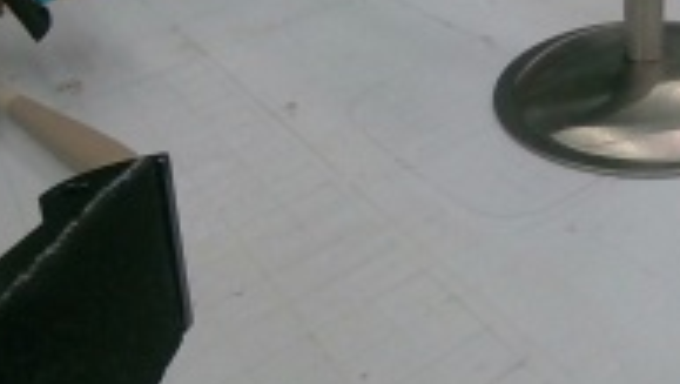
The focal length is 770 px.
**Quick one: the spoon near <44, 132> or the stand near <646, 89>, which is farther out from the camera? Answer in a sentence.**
It would be the spoon.

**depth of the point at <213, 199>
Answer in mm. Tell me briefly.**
Looks like 355 millimeters.

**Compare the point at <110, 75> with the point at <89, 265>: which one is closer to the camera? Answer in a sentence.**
The point at <89, 265> sits closer.

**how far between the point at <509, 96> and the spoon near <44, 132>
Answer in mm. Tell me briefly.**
Best guess: 246 millimeters.

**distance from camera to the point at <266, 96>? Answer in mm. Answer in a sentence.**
Its depth is about 427 millimeters.

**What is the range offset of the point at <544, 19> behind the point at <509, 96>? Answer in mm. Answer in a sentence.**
The point at <544, 19> is 72 millimeters farther back.

